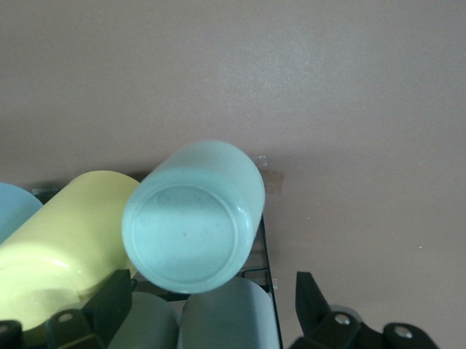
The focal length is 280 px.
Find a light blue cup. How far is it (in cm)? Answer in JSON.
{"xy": [191, 216], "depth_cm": 11.7}
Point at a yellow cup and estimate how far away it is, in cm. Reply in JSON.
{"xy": [60, 256], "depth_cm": 11.9}
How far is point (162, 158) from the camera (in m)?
0.28
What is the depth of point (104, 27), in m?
0.26
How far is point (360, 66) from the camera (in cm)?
25.8
